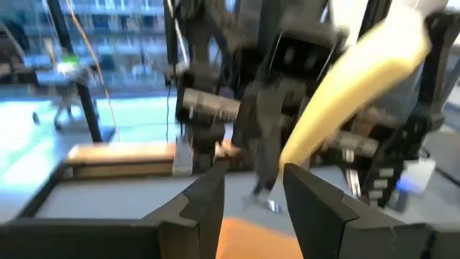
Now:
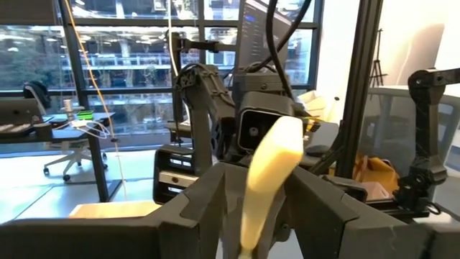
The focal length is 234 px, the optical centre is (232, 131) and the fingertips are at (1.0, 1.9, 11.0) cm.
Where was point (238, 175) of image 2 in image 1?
[272, 99]
